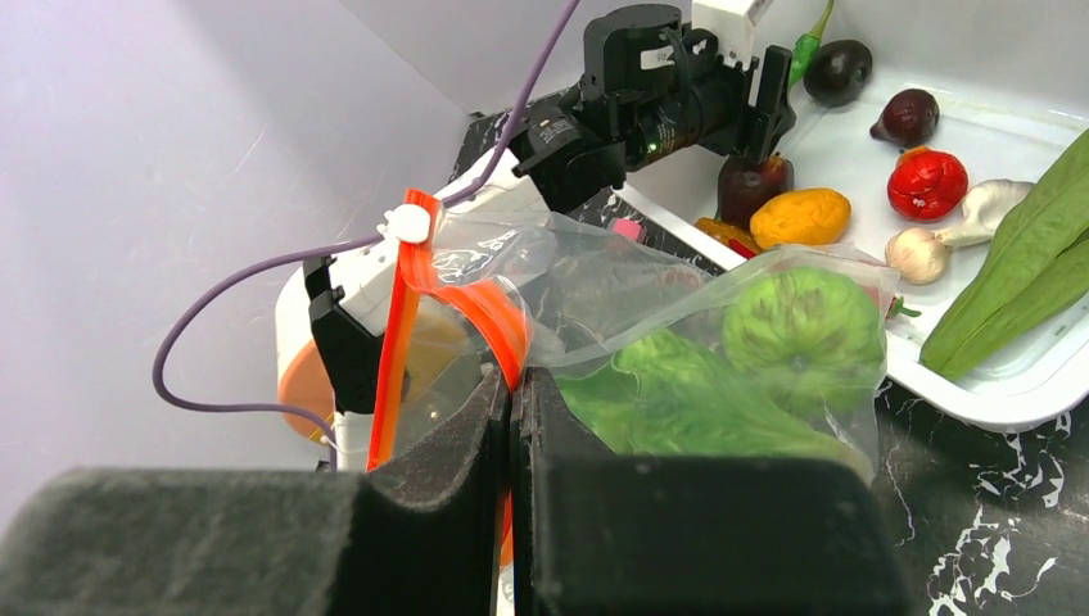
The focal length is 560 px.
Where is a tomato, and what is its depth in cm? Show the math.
Position in the image: (927, 180)
Edges: (927, 149), (927, 221)
Span in the image = 221 - 149 = 72 px
Actual span ~ 6.2 cm
Depth = focal length * actual span / span in the image = 560 * 6.2 / 72 = 48.2 cm
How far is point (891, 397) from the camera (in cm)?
46.1
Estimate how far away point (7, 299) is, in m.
0.663
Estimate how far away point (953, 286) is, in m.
0.464
